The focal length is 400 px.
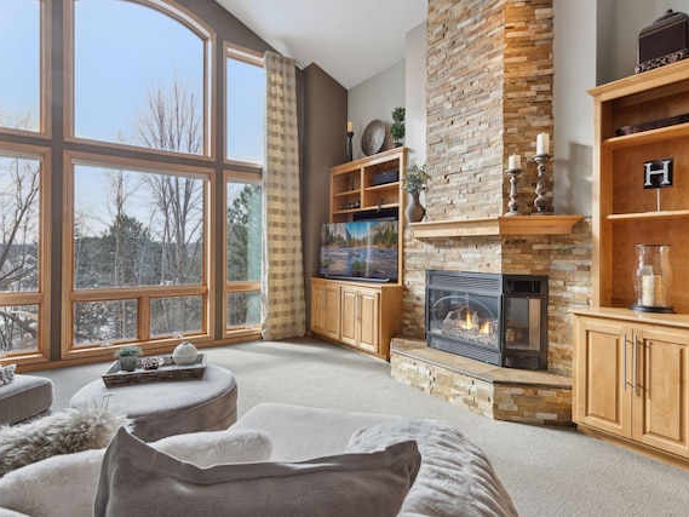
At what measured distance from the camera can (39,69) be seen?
391 centimetres

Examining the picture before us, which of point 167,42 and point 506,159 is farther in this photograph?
point 167,42

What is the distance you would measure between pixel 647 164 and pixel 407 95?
254 cm

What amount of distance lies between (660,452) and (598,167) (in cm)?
181

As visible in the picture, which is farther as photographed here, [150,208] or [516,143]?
[150,208]

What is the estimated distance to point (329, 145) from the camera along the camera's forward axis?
557 centimetres

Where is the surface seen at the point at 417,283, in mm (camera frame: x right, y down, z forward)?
(780, 273, 4376)

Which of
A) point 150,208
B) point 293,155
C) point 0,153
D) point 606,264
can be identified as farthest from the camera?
point 293,155

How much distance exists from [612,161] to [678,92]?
0.53 meters

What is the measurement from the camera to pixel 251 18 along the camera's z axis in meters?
4.95

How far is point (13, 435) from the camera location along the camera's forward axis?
0.88m

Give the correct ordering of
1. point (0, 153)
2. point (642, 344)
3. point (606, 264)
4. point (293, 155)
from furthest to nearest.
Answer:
point (293, 155) → point (0, 153) → point (606, 264) → point (642, 344)

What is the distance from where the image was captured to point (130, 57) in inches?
176

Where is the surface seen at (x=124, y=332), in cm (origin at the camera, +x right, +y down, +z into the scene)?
(-245, 82, 441)

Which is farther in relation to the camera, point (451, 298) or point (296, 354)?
point (296, 354)

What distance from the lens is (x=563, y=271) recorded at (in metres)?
3.10

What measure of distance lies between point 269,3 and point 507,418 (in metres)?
4.85

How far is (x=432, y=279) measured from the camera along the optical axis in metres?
3.97

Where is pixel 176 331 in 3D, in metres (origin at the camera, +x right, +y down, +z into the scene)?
(-2.01, 0.87, 4.76)

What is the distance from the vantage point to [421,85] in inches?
172

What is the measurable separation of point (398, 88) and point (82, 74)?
11.5 feet

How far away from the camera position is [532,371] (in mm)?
3151

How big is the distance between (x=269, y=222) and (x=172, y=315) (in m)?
1.63
